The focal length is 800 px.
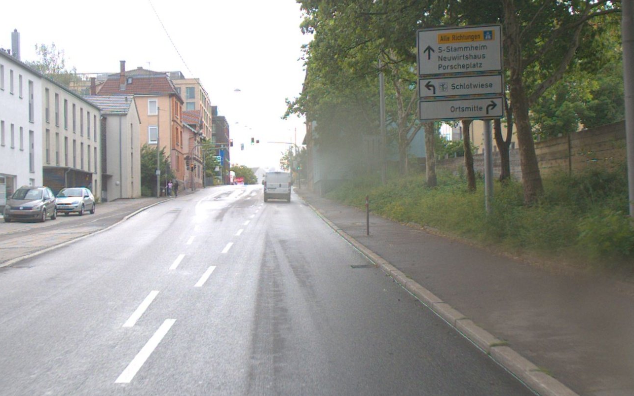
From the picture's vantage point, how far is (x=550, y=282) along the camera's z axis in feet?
36.7

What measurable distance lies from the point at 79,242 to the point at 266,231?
6502 mm

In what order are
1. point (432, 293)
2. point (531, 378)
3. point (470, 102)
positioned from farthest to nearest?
point (470, 102)
point (432, 293)
point (531, 378)

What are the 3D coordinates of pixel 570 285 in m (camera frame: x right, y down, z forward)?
(3.39, 1.11, 10.81)

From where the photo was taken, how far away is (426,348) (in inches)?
299

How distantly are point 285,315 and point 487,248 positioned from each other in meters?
8.01

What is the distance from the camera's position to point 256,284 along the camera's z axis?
12.3 meters

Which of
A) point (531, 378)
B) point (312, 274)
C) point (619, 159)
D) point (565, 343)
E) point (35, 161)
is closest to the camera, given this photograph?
point (531, 378)

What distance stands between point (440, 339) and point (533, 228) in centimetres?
906

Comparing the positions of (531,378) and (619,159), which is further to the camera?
(619,159)

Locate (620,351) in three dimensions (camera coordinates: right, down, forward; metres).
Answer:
(2.58, 1.24, 6.90)

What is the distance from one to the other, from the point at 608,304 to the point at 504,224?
288 inches

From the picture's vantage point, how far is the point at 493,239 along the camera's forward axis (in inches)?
657

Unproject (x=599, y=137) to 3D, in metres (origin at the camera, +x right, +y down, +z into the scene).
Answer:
(8.79, -1.81, 25.07)

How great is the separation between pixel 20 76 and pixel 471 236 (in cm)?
3243

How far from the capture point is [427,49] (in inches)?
755

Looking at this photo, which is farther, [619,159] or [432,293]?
[619,159]

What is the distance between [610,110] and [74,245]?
56.3 metres

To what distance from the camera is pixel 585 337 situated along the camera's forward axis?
24.7 feet

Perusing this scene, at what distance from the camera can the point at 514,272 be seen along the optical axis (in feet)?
40.7

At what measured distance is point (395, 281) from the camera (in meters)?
12.6

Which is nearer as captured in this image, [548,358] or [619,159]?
[548,358]

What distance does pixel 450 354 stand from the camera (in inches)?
290
